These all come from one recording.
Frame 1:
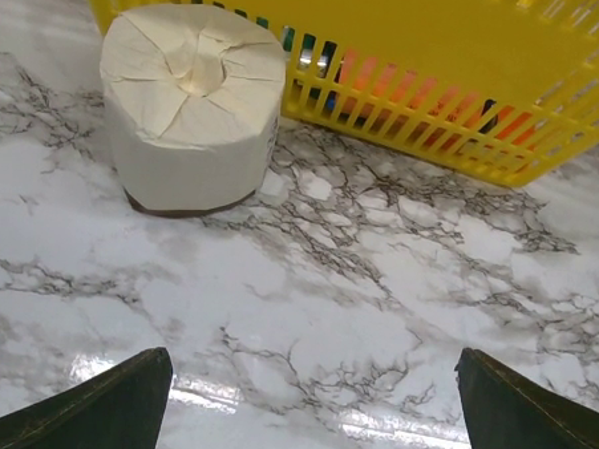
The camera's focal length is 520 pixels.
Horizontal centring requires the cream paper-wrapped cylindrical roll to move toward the right.
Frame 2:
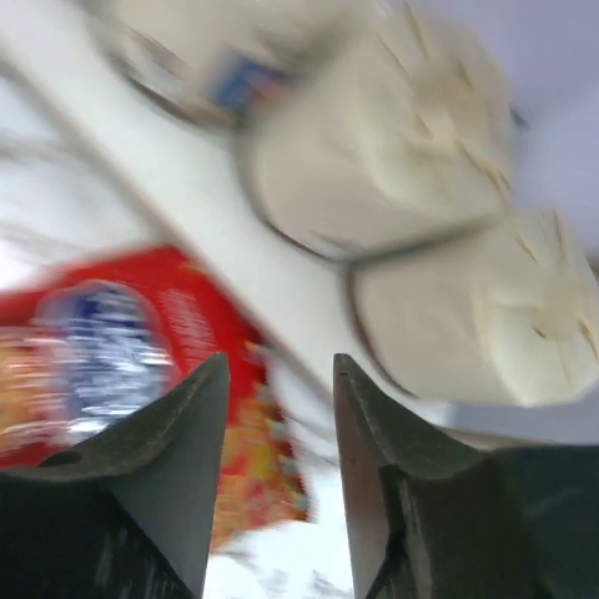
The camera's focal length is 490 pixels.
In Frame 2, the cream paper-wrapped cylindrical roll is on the right.
